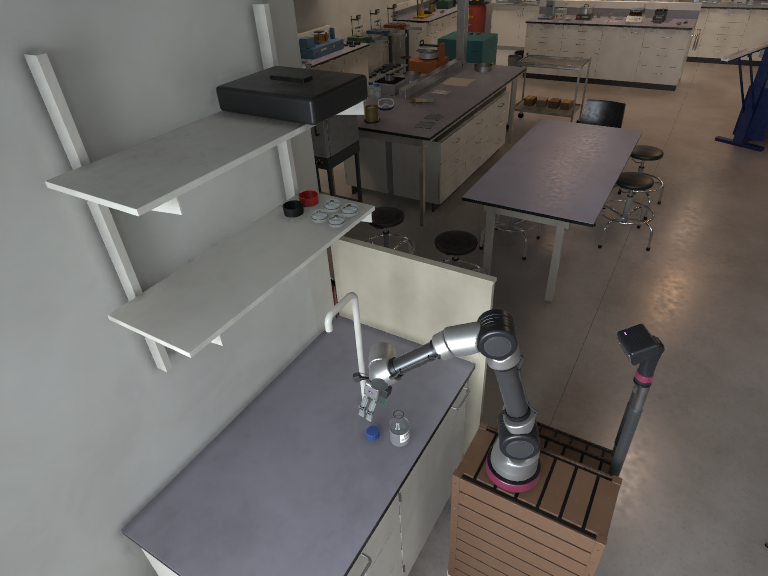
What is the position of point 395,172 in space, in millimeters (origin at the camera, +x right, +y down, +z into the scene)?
(113, -1140, 5088)

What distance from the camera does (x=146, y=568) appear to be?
177.0 centimetres

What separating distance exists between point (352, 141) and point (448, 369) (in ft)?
9.61

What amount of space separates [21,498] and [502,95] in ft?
18.56

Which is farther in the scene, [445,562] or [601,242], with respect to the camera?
[601,242]

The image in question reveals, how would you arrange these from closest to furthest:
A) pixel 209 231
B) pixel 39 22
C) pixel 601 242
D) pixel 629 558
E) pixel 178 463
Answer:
pixel 39 22 < pixel 209 231 < pixel 178 463 < pixel 629 558 < pixel 601 242

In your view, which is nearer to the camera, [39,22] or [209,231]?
[39,22]

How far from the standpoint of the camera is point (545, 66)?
626.5cm

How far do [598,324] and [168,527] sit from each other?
118.83 inches

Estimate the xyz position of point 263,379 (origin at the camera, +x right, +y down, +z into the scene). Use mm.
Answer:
(-482, 366, 2061)

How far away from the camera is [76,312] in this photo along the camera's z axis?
4.269ft

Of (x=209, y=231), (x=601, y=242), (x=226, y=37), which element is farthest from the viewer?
(x=601, y=242)

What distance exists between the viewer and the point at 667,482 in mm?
2628

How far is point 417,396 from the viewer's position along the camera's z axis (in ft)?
6.58

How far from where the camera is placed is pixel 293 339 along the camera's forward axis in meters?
2.17

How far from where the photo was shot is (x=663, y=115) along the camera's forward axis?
7.06 meters

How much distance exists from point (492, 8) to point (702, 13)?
12.240 feet

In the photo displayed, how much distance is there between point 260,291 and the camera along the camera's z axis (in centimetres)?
137.5

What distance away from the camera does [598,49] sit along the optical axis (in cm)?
808.0

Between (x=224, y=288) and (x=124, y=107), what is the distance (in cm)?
50.7

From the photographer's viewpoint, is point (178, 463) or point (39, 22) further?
point (178, 463)

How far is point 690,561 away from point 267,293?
7.466ft

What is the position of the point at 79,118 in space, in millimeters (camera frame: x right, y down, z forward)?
(-698, -388, 1181)
